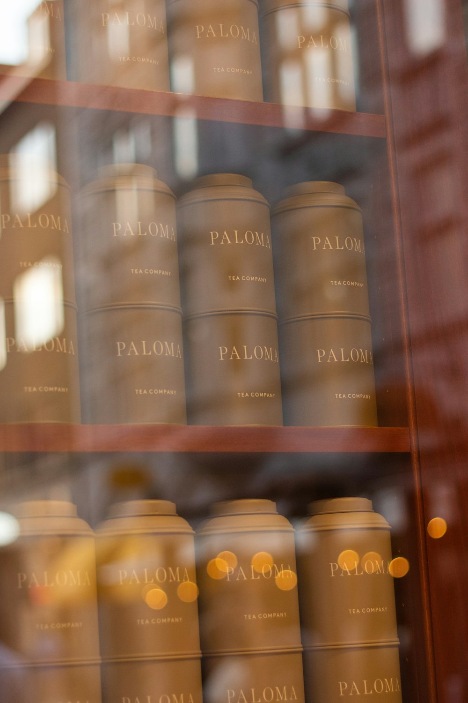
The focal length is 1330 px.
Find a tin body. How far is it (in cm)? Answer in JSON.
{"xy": [225, 245], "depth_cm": 153.0}
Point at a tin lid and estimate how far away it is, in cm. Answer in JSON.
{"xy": [144, 519], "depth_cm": 143.0}
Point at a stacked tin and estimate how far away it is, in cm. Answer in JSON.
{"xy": [133, 301], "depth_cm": 147.4}
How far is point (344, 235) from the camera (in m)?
1.586
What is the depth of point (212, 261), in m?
1.526
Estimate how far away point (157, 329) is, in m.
1.479
